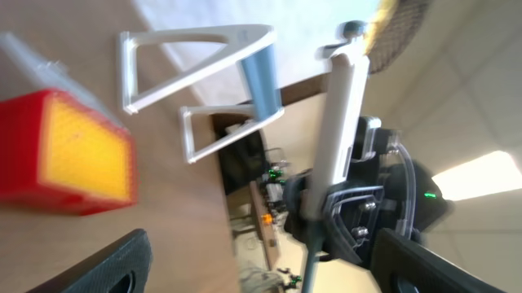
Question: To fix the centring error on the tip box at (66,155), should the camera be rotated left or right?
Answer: Left

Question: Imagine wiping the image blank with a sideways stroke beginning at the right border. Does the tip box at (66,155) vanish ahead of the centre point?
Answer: No

